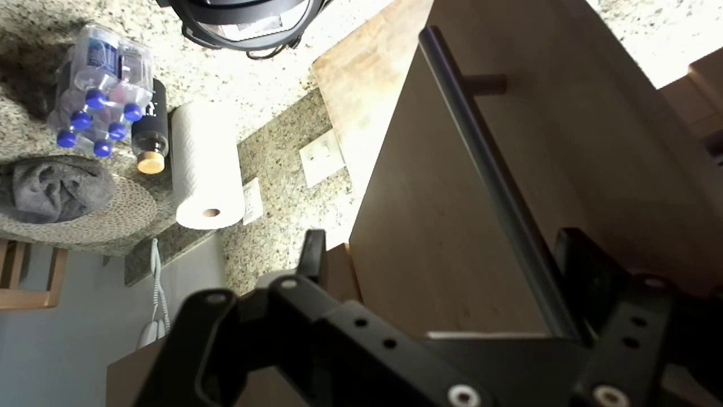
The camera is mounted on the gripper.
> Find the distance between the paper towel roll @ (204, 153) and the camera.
988 millimetres
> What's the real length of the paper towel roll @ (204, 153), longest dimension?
324 millimetres
